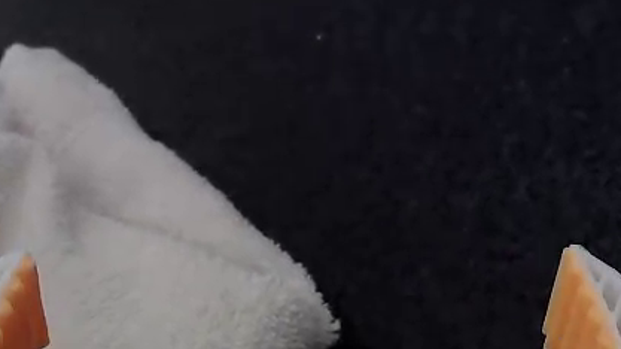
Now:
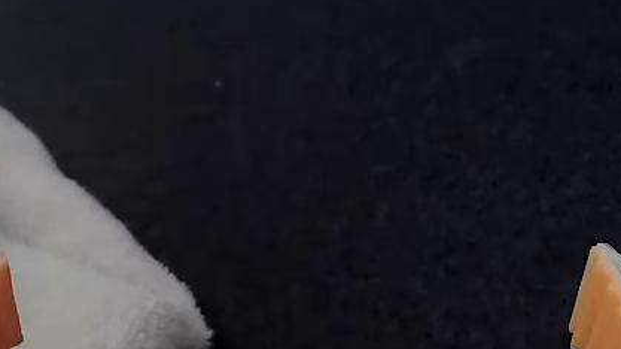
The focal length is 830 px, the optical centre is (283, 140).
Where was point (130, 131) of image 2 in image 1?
[221, 89]
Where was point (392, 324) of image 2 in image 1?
[540, 313]
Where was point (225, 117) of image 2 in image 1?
[332, 74]
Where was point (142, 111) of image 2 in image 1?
[233, 66]
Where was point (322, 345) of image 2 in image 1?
[462, 336]
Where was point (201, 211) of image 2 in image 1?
[311, 179]
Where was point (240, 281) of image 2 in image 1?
[362, 261]
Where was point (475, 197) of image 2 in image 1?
out of view
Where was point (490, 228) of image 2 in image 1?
out of view
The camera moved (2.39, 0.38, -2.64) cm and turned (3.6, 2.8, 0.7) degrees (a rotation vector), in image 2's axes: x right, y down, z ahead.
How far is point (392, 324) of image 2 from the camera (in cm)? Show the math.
Match in image 1: (540, 313)
Lens distortion: too large to triangulate
Estimated depth ≈ 20.8 cm
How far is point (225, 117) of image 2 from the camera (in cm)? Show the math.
Match in image 1: (332, 74)
Lens distortion: small
With the camera's turn undone = (332, 74) rotated by (-3.6, -2.8, -0.7) degrees = (291, 126)
Disparity in x = 291 - 225 = 66 px
Pixels from centre = 291 - 283 = 8 px
Depth = (focal length * move right - pixels from centre * move ahead) / disparity = (830 * 2.39 - 8 * (-2.64)) / 66 = (1983.7 - (-21.12)) / 66 = 2004.82 / 66 = 30.4 cm
